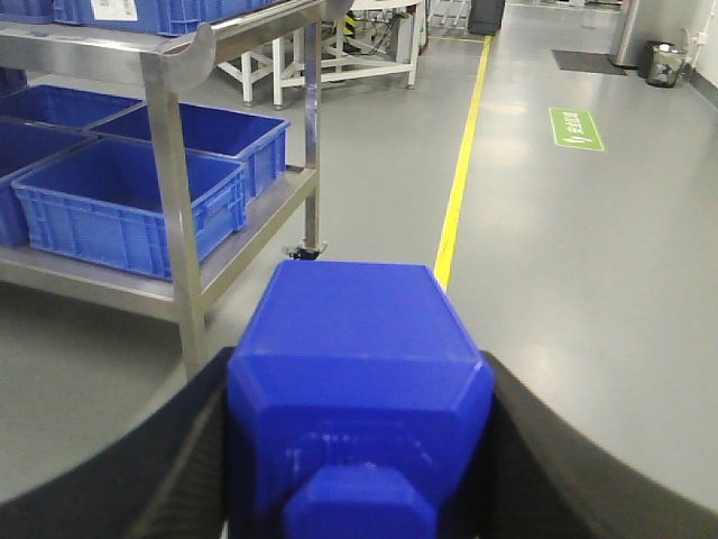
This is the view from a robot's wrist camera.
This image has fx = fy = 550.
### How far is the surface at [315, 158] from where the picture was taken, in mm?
1712 millimeters.

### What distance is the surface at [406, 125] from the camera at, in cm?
330 centimeters.

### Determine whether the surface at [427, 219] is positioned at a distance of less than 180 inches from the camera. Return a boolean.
True

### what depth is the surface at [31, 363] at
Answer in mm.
1512 millimeters.

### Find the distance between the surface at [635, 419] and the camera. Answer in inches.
57 inches.

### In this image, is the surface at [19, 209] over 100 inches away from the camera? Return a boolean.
False

